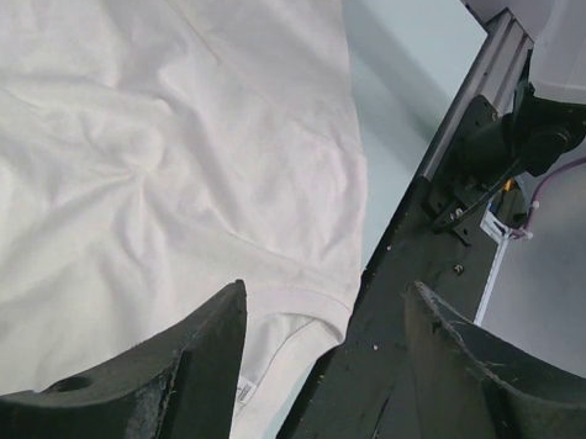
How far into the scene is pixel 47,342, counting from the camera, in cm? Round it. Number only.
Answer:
27
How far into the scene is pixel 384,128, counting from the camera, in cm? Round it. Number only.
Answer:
48
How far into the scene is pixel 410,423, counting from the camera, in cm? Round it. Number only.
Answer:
38
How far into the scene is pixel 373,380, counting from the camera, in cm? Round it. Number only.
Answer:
37
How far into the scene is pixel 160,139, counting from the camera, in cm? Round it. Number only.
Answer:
35
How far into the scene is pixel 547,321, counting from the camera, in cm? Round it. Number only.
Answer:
51
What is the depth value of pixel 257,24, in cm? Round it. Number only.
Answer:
43
